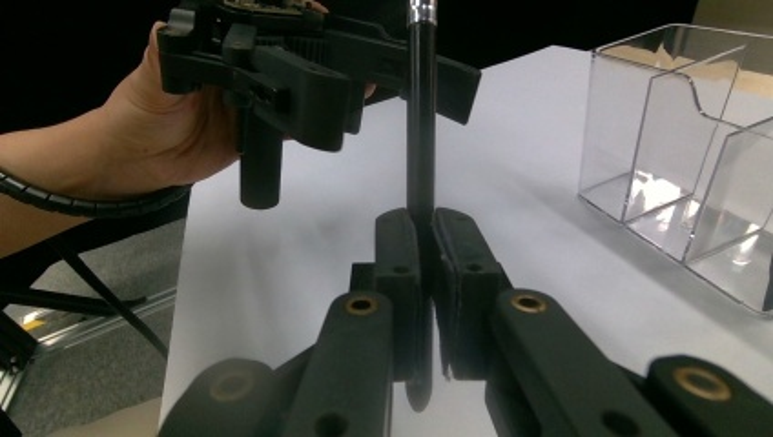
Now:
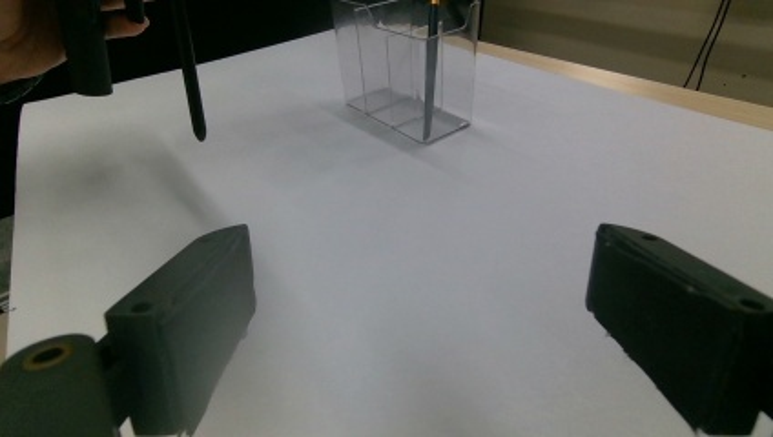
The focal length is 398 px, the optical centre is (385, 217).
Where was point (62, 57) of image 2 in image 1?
[233, 159]
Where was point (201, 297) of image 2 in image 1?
on the gripper
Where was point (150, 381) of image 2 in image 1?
on the gripper
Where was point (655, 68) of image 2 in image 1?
out of view
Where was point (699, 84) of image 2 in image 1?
out of view
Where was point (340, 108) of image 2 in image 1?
[569, 202]
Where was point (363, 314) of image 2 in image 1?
out of view
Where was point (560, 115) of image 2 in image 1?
out of view
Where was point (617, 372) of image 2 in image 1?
out of view
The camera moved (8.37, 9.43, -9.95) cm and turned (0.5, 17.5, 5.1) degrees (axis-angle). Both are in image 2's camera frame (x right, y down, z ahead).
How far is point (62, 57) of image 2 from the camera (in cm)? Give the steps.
Same point in image 1: (233, 159)
Lens distortion: small
With the camera's turn undone = (233, 159) rotated by (-0.5, -17.5, -5.1) degrees = (64, 174)
Disparity in y = 174 - 57 = 117 px
Pixels from centre = 174 - 217 = -43 px
Depth = (focal length * move down - pixels from centre * move ahead) / disparity = (398 * 9.43 - (-43) * (-9.95)) / 117 = (3753.14 - 427.85) / 117 = 3325.29 / 117 = 28.4 cm
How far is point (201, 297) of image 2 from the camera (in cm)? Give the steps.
Same point in image 1: it moves with the camera, so can't triangulate
Depth by eye ~ 6.2 cm
